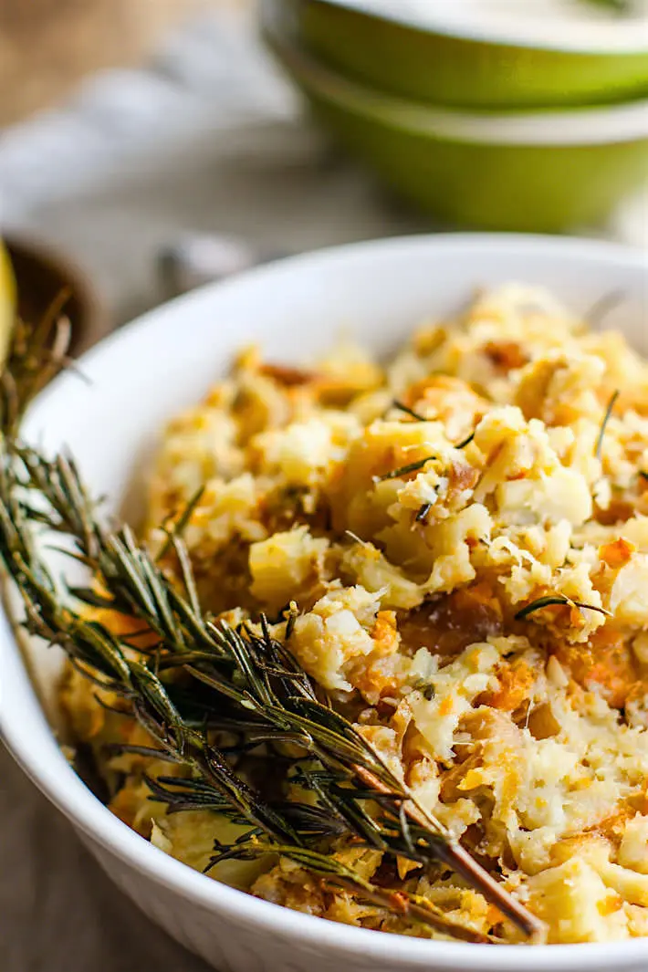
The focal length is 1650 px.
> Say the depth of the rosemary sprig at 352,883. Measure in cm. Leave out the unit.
37.8
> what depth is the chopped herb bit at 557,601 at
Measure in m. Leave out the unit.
0.414
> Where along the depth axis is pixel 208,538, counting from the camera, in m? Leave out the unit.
0.473
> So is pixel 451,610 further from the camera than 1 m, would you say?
no
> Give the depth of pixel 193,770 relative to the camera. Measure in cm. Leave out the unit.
41.2
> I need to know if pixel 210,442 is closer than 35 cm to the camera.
no
